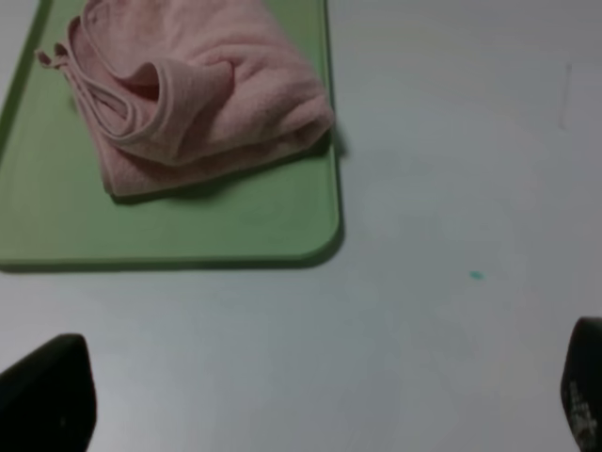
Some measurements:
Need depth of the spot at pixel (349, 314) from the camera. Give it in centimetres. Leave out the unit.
39.6
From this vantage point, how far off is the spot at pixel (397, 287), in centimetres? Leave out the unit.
40.9
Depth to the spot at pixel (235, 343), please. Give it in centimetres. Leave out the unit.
38.3
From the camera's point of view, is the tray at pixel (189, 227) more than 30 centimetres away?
yes
